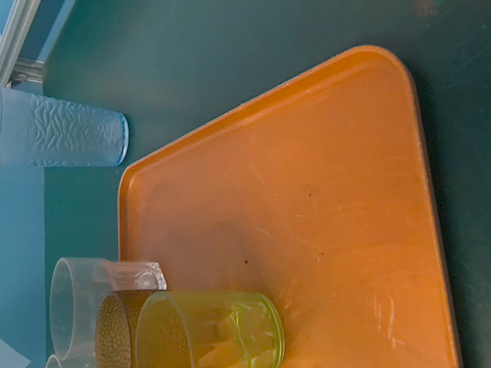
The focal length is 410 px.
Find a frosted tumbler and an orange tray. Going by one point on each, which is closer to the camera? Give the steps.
Frosted tumbler: at (44, 130), depth: about 44.7 cm
Orange tray: at (283, 204), depth: about 28.9 cm
Comparison: 28.9 < 44.7
Closer: orange tray
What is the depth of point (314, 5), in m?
0.28
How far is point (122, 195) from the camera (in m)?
0.49
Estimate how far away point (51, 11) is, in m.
0.74
